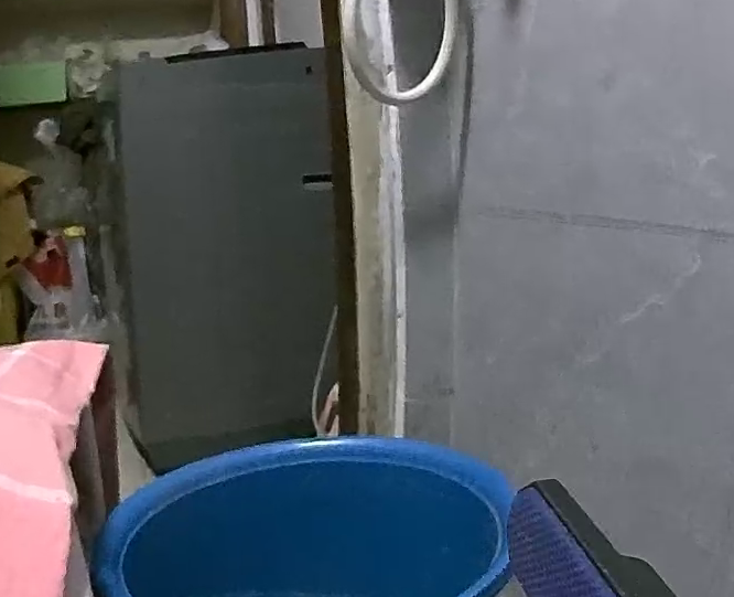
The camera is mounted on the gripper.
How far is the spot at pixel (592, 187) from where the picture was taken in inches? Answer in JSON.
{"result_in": 29.3}
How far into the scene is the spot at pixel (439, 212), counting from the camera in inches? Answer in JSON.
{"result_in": 41.1}
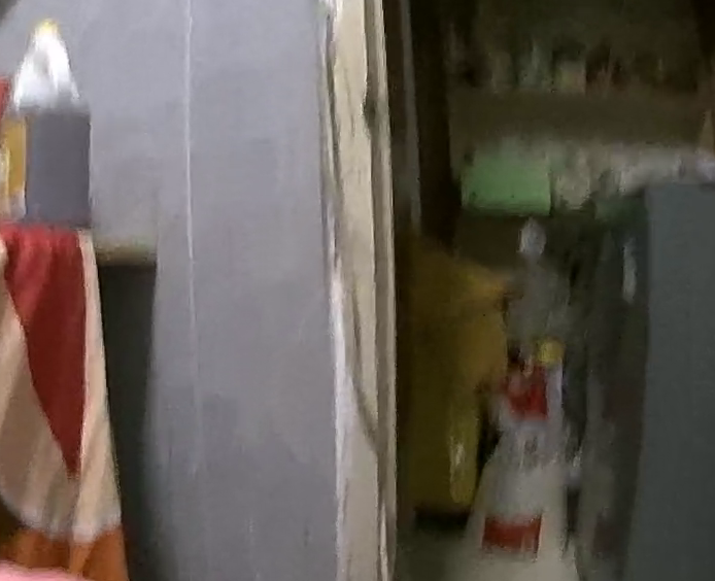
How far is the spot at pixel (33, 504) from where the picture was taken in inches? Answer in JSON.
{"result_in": 18.5}
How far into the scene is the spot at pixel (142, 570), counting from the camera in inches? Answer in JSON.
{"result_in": 28.0}
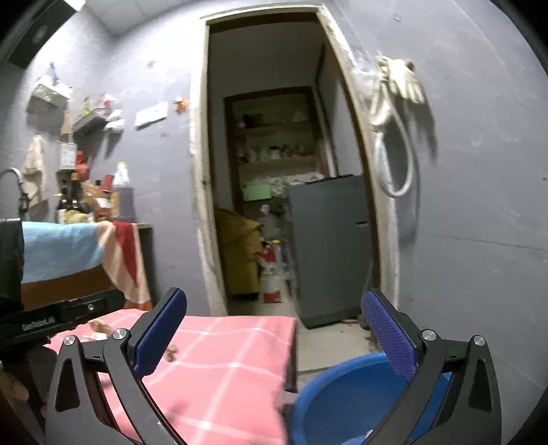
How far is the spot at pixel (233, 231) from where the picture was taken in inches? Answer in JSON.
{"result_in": 66.5}
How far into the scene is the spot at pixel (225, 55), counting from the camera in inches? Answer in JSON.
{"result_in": 51.2}
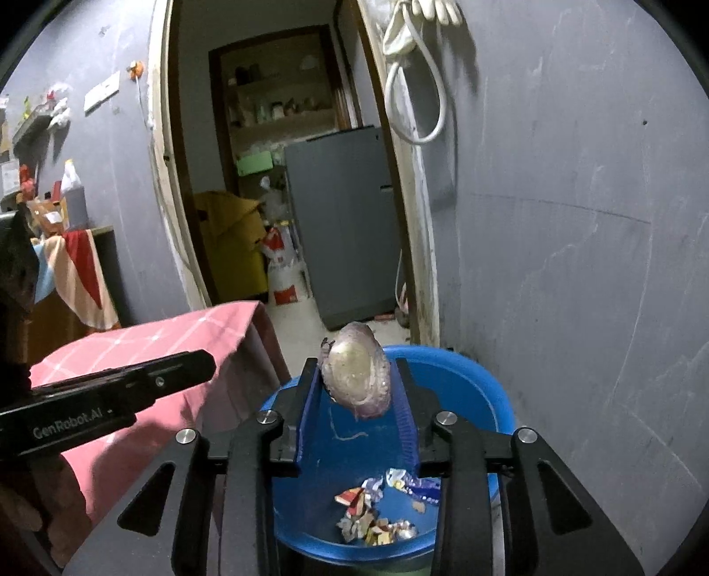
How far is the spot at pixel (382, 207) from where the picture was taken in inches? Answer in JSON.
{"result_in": 43.6}
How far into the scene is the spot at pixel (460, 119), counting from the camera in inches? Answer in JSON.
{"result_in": 22.4}
